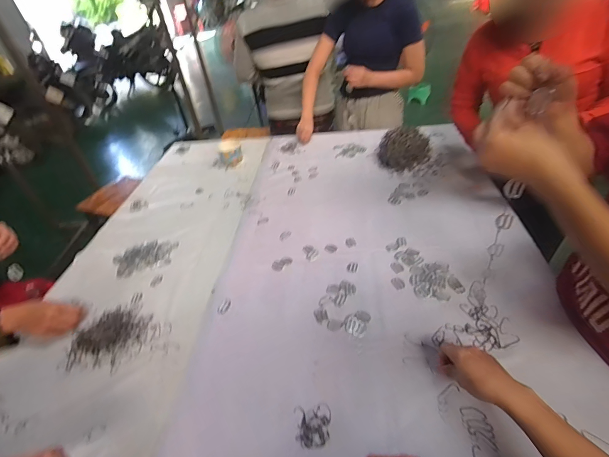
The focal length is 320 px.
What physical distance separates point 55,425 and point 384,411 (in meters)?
0.575

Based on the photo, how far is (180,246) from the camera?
912 mm

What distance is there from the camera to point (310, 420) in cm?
53.7

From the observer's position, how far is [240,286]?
77.7 cm

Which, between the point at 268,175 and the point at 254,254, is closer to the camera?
the point at 254,254

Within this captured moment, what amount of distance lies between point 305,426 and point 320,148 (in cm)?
99.4

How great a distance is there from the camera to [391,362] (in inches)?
23.64

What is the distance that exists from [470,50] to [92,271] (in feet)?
4.025

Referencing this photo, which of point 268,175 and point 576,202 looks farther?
point 268,175

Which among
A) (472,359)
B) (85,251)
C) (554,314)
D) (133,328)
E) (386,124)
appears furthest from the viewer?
(386,124)

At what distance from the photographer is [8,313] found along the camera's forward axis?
677 mm

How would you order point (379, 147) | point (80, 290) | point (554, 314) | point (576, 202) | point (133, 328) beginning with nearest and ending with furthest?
point (576, 202) → point (554, 314) → point (133, 328) → point (80, 290) → point (379, 147)

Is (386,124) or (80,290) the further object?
(386,124)

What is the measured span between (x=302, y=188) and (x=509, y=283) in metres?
0.650

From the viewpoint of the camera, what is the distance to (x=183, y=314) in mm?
737

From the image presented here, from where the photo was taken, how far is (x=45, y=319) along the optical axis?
2.285 ft

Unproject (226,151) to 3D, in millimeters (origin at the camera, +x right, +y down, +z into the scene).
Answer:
(-298, -296, 1237)

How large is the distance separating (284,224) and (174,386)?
49.9cm

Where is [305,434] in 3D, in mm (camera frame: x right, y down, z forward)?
(2, 333, 522)

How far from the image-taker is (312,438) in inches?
20.33

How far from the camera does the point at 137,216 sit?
3.478 ft

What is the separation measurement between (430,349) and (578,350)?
24.9cm

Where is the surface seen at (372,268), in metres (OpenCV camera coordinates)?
(0.164, 0.097, 0.784)
